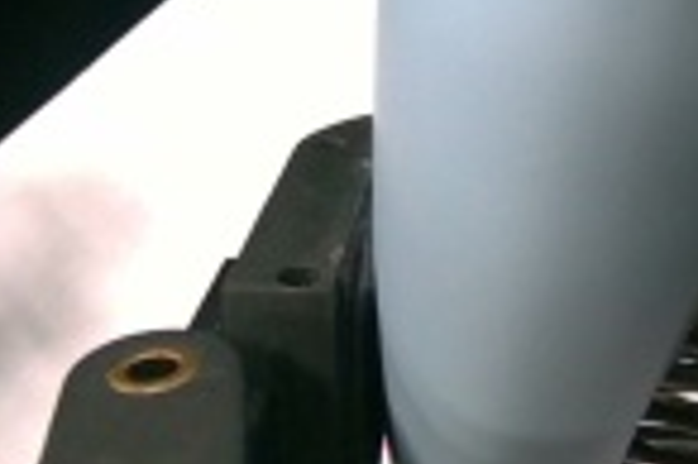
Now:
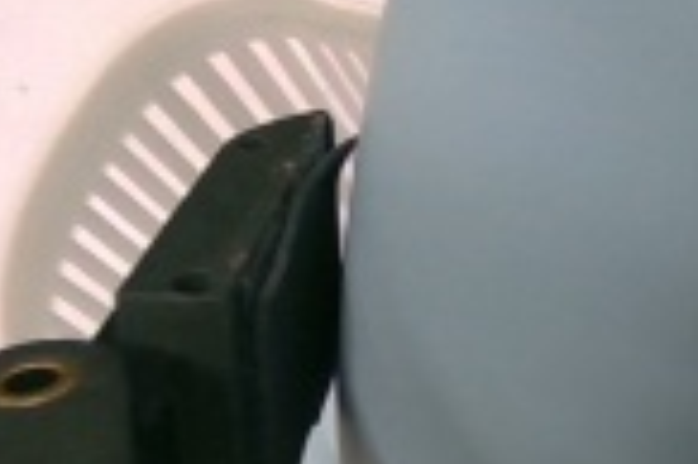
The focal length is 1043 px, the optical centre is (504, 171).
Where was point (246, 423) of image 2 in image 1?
on the gripper
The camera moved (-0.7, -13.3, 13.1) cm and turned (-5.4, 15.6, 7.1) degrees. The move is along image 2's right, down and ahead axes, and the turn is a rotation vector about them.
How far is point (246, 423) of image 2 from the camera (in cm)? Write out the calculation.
Same point in image 1: it moves with the camera, so can't triangulate
Depth ~ 7.7 cm
